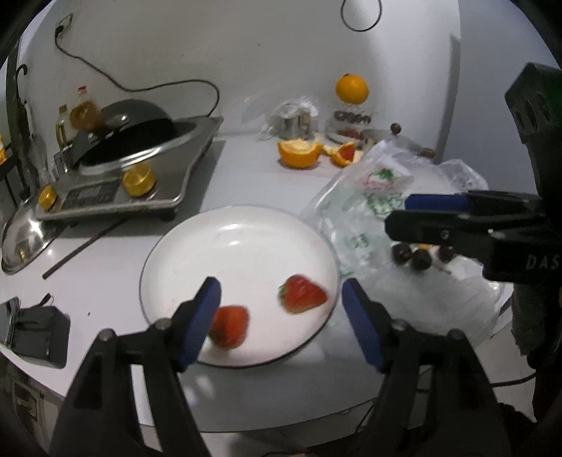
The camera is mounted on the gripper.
<question>Checking: how far is the desk located at x=253, y=176 from my camera right now? I need it in cm. No need to be exact. Answer in a sentence.</question>
<answer>The depth is 40 cm.</answer>
<question>Please identify which of the induction cooker located at x=141, y=176 and the whole orange located at x=352, y=88 is nearest the camera. Answer in a sentence.</question>
<answer>The induction cooker is closest.</answer>
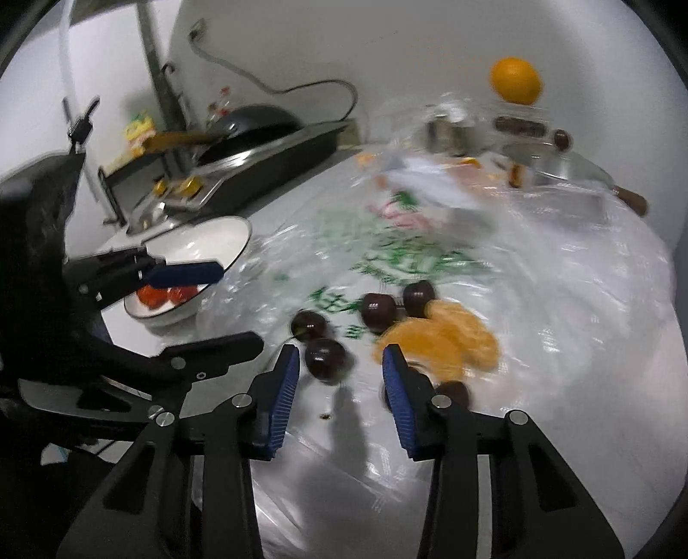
<question>Checking: how far is the smooth white bowl located at x=224, y=241 from my camera right now? I need it in cm. No need to be exact. Answer in a sentence.</question>
<answer>The depth is 33 cm.</answer>
<question>Please identify which of pixel x=492, y=159 and the cherry located at x=325, y=359 is nearest the camera. Answer in a sentence.</question>
<answer>The cherry located at x=325, y=359 is closest.</answer>
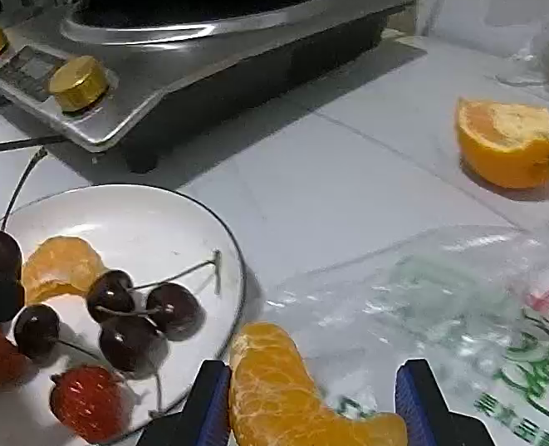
<question>Checking: how far is pixel x=360, y=129 from my camera right now? I need it in cm. No need to be exact. Answer in a sentence.</question>
<answer>The depth is 43 cm.</answer>
<question>Please identify which of pixel x=149, y=278 and pixel x=507, y=79 is nearest the camera. Answer in a sentence.</question>
<answer>Pixel x=149, y=278 is closest.</answer>
